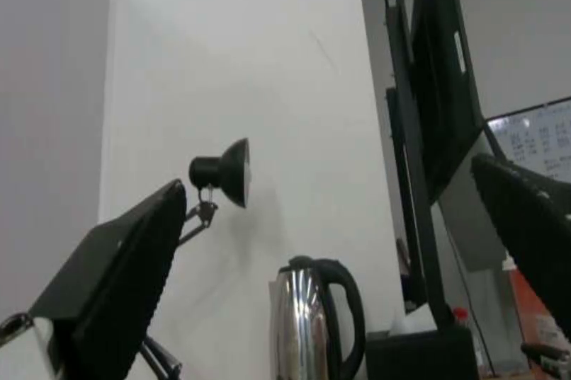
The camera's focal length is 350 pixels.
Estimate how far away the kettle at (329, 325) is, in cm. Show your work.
True span ≈ 19.9 cm
Opposite edges: (269, 326), (364, 325)
Span in pixels = √((364 - 269)² + (326 - 325)²) = 95 px
Depth = focal length × true span / span in pixels = 350 × 19.9 / 95 = 73.3 cm
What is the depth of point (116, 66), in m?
1.033
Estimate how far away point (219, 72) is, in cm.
94.8
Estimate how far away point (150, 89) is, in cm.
99.3
